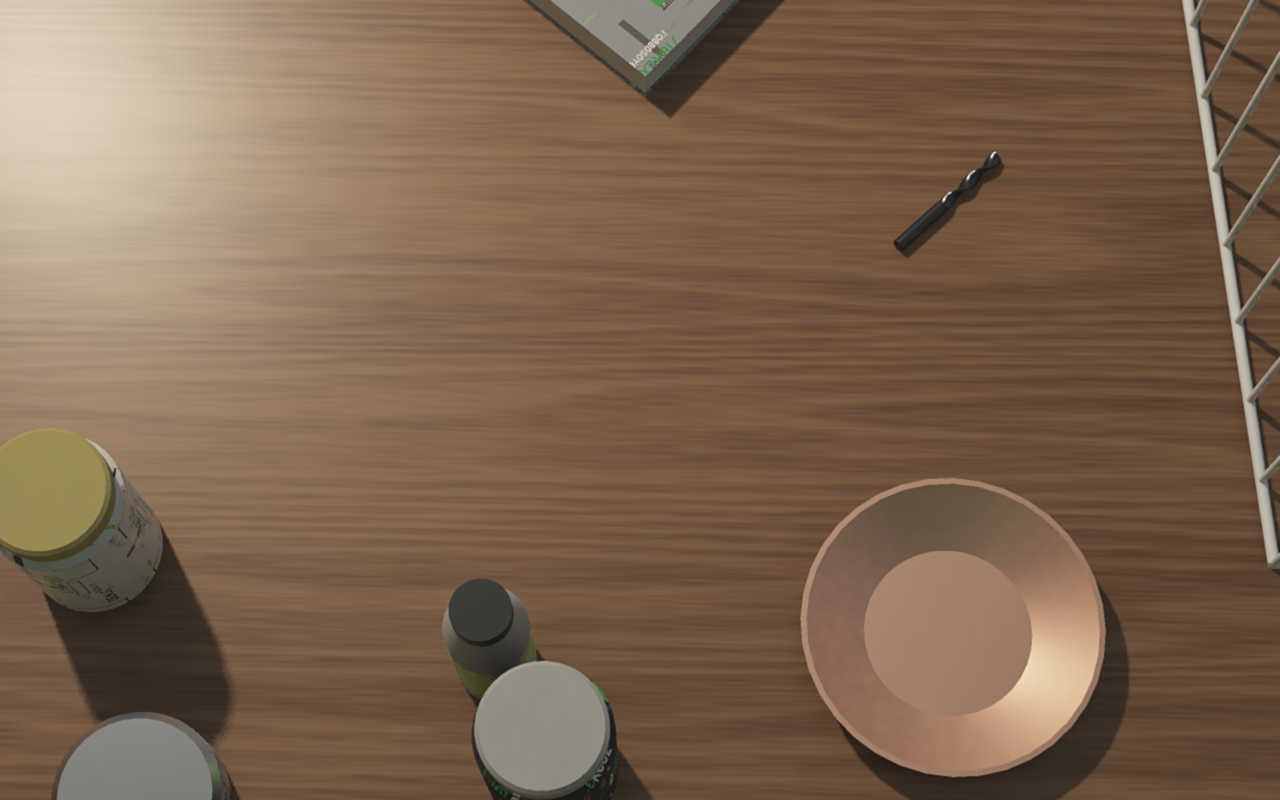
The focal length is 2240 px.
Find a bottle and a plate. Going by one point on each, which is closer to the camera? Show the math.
Bottle: at (486, 634), depth ≈ 104.3 cm
Plate: at (953, 627), depth ≈ 116.5 cm
Depths: 104.3 < 116.5
Closer to the camera: bottle
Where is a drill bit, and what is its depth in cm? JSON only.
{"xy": [944, 204], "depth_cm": 123.7}
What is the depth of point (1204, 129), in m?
1.251
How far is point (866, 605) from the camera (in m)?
1.169
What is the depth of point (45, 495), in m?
1.073
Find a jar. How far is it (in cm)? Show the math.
Location: (546, 736)
Opposite edges: (472, 730), (615, 730)
Apparent size = 615 - 472 = 143 px
Real size ≈ 6.6 cm
Distance from the camera = focal length * real size / apparent size = 2240 * 6.6 / 143 = 103.4 cm
